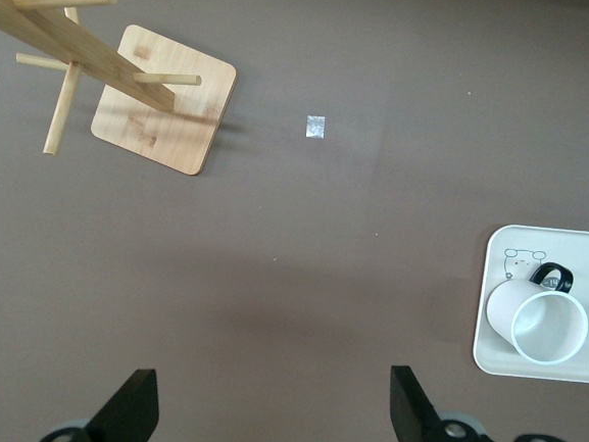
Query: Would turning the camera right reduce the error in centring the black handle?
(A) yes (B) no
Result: A
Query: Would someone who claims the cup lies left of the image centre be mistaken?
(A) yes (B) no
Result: A
